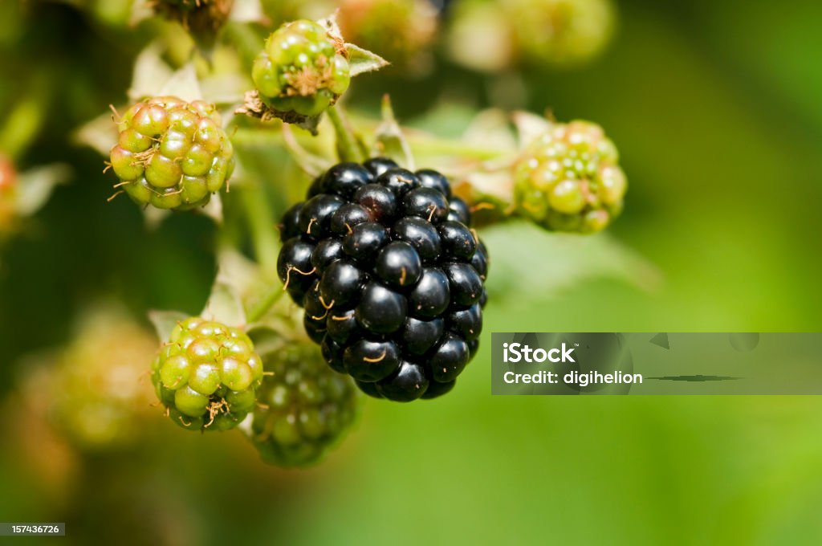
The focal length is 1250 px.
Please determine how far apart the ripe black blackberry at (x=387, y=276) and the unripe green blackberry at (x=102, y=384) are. Around 50 mm.
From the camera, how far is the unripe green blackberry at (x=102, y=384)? Around 136 mm.
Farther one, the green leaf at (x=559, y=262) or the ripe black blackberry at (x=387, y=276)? The green leaf.
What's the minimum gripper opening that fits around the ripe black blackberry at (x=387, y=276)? Around 20 mm.
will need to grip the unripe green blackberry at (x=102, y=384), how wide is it Around 11 mm.
